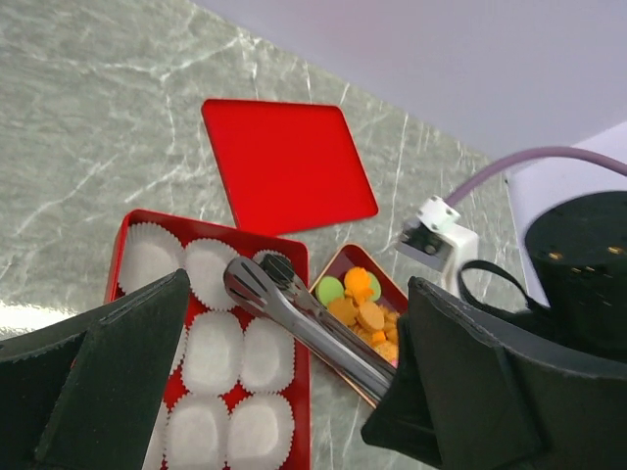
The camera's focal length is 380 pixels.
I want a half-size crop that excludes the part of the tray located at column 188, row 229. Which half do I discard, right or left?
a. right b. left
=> b
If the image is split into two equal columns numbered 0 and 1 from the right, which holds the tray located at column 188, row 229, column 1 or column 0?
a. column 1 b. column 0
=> a
